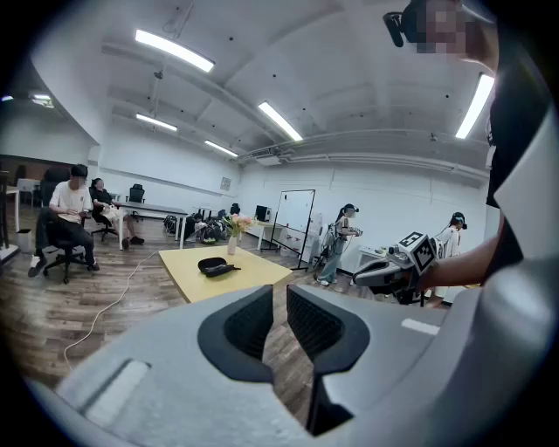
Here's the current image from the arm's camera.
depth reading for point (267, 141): 4.35 metres
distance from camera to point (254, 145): 4.72 metres
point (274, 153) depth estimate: 4.20 metres
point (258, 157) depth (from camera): 4.54 metres
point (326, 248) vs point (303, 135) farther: point (303, 135)
